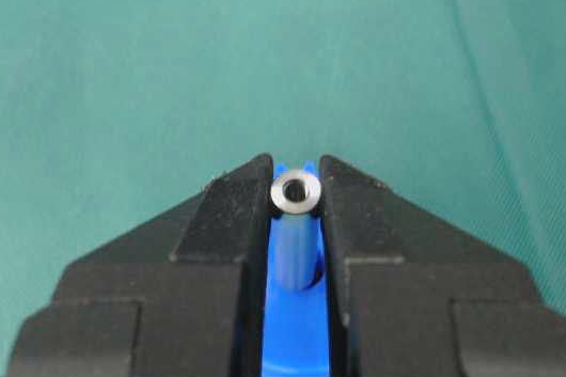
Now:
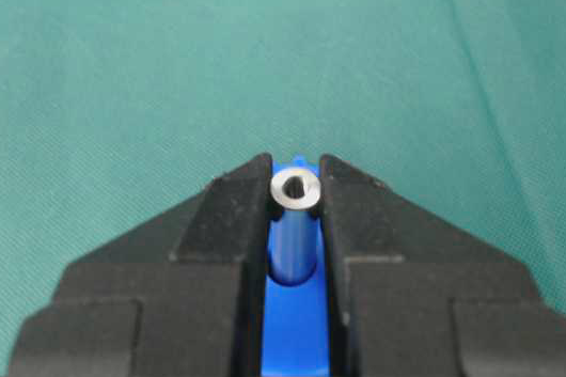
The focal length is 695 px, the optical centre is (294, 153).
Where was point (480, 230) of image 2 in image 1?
[477, 228]
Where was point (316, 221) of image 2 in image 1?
moved
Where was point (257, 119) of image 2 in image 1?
[268, 120]
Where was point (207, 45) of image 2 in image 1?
[220, 47]
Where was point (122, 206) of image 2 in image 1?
[141, 204]
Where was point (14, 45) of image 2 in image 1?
[35, 46]
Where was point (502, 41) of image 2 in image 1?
[502, 43]
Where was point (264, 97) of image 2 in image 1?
[274, 99]
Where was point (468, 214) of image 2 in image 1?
[466, 213]
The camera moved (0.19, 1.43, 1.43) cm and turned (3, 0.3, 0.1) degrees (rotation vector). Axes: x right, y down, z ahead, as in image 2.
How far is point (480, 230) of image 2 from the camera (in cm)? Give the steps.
Match in image 1: (477, 228)
Lens distortion: small
With the camera's turn undone = (477, 228) rotated by (-3, -0.3, -0.1) degrees = (475, 265)
Shift in y = 265 - 230 = 35 px
Pixels from centre = 265 - 153 = 112 px
Depth = (focal length * move down - pixels from centre * move ahead) / shift = (695 * 1.43 - 112 * 1.43) / 35 = (993.85 - 160.16) / 35 = 833.69 / 35 = 23.8 cm
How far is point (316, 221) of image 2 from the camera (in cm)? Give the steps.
Match in image 1: it moved, so can't triangulate
Estimated depth: about 14.6 cm
